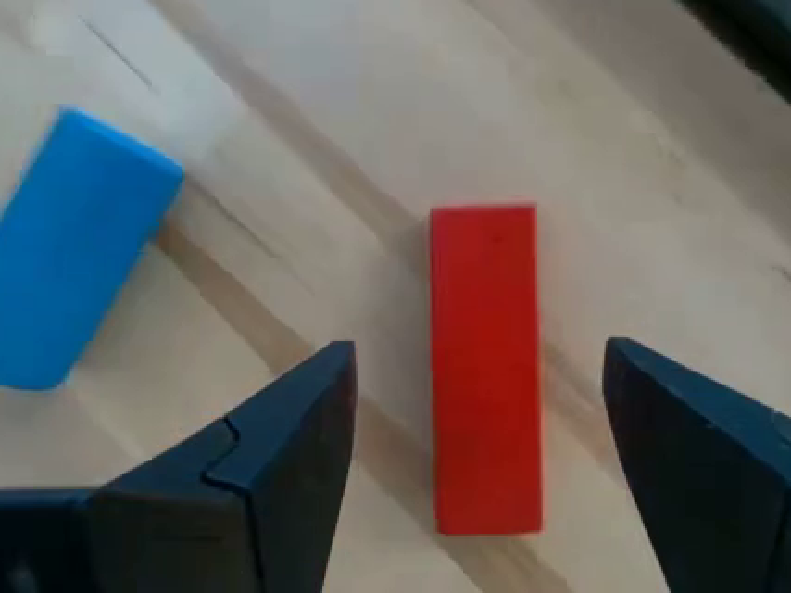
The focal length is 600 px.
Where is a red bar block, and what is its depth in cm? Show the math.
Pixel: (486, 371)
Endpoints: (482, 204), (489, 534)
Size in the image = √((489 − 482)² + (534 − 204)²) = 330 px
True size ≈ 7.6 cm
Depth = focal length × true size / size in the image = 600 × 7.6 / 330 = 13.8 cm
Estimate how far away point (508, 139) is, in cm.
15.9
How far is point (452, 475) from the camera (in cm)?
13.9
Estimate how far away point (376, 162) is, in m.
0.161
